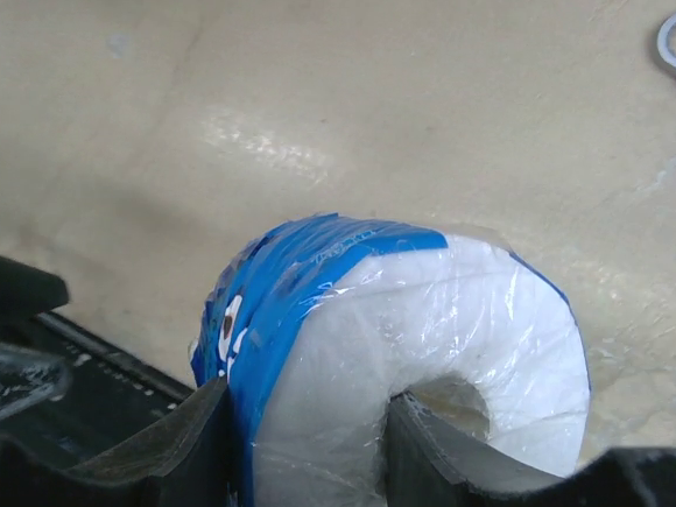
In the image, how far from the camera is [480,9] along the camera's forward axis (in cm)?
28.7

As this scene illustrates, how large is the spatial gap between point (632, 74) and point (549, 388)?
0.21 meters

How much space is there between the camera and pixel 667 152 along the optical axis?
273mm

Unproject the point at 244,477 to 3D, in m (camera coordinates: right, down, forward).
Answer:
(-0.022, 0.051, 0.114)

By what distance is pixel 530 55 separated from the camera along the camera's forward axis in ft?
0.93

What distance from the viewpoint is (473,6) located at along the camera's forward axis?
0.29 meters

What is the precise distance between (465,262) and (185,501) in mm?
85

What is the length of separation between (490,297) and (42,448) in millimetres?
331

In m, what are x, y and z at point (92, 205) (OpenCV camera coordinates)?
(-0.163, -0.032, 0.329)

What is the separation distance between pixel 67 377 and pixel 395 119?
0.704ft

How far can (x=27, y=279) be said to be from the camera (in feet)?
0.76

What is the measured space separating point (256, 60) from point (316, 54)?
0.04m

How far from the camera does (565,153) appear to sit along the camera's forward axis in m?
0.28

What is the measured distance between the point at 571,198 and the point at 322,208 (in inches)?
5.47

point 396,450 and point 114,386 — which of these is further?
point 114,386

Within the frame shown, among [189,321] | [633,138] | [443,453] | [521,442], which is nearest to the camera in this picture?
[443,453]

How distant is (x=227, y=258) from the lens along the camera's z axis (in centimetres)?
31.4

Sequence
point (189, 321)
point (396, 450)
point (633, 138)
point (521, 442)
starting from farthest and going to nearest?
point (189, 321) > point (633, 138) > point (521, 442) > point (396, 450)

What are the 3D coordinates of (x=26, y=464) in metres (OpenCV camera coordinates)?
(-0.024, 0.016, 0.037)

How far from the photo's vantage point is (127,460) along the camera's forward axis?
0.08 meters

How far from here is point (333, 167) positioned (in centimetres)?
30.2

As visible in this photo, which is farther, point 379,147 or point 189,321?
point 189,321

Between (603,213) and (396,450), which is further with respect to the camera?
(603,213)
